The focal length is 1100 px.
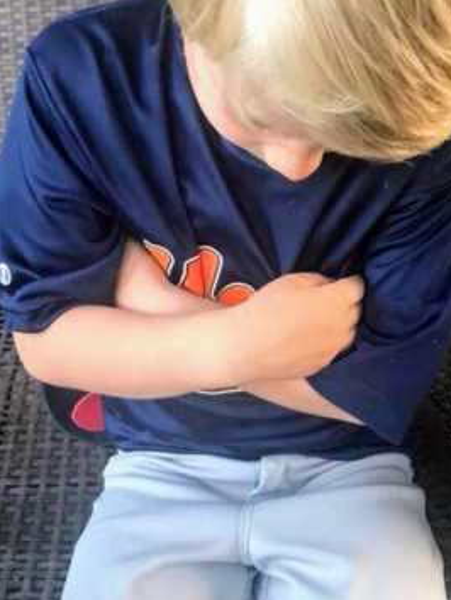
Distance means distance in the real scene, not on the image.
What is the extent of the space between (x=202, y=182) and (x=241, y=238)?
0.06 m

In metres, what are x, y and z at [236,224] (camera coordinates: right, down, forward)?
(0.01, -0.06, 0.95)

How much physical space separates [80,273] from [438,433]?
54 cm

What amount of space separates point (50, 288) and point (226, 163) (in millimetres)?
183

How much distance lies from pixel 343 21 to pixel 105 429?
62 centimetres

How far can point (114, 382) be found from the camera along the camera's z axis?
37.5 inches

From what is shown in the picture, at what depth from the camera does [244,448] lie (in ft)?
3.48

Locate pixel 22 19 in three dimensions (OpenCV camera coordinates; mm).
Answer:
(-263, -365, 1446)

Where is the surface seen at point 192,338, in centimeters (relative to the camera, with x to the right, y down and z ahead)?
(-3, 3, 91)

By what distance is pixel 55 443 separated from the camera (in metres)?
1.25

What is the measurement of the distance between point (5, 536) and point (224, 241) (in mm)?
397

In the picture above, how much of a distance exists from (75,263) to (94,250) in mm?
20

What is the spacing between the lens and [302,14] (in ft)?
2.02

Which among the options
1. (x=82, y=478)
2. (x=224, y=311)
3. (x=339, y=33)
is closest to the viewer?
(x=339, y=33)

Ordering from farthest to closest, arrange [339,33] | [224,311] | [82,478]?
[82,478], [224,311], [339,33]

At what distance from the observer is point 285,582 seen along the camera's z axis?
984mm

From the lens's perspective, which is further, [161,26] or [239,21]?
[161,26]

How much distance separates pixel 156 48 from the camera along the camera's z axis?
3.04 feet

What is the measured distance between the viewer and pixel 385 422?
99cm

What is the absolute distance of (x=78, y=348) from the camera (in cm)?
94

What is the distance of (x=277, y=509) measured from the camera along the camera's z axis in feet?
3.35

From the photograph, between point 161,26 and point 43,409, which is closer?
point 161,26

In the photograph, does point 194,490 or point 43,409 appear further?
point 43,409
